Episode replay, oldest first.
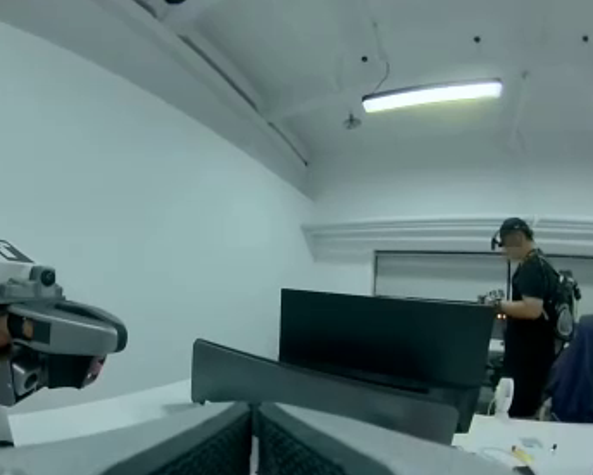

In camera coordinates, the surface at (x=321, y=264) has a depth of 400 centimetres.
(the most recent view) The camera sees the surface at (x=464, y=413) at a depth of 57 centimetres.
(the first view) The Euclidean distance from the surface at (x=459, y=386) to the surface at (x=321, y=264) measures 339 centimetres.
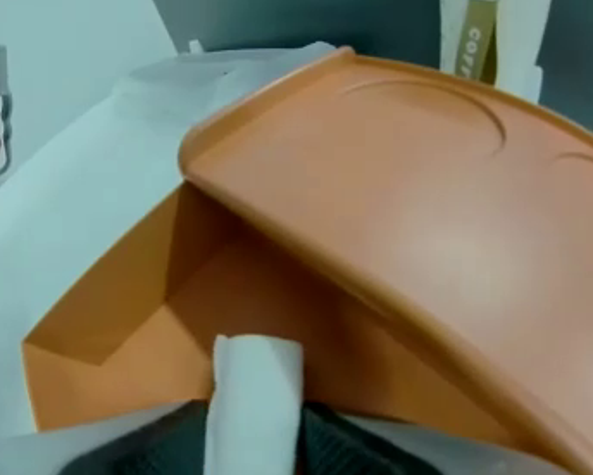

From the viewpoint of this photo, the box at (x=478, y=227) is 8 centimetres away.
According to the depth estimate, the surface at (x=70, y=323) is 10 centimetres from the camera.
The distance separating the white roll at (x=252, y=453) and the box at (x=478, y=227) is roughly 11 centimetres.
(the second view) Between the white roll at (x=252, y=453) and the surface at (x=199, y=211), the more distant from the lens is the surface at (x=199, y=211).
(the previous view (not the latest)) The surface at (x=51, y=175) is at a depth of 105 centimetres.
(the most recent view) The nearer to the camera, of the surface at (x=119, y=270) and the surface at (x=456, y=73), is the surface at (x=119, y=270).
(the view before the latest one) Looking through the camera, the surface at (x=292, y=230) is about 340 centimetres away.
